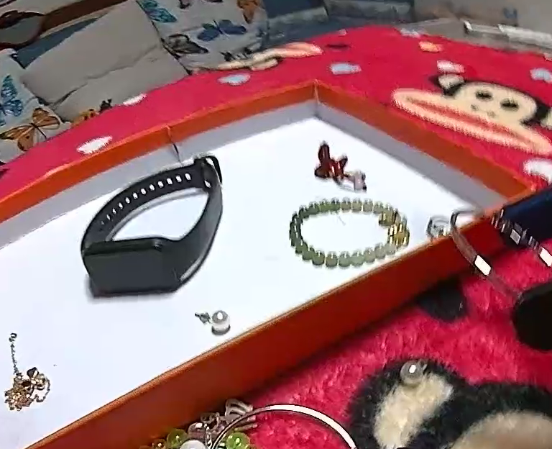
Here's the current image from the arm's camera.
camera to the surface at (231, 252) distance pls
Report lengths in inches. Around 8.2 in
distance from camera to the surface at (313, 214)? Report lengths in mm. Around 226 mm
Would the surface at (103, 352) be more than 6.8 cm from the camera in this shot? Yes
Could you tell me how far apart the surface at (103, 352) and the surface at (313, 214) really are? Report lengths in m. Around 0.121 m
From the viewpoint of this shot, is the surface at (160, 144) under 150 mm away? No
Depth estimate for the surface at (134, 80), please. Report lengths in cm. Around 162.1 cm
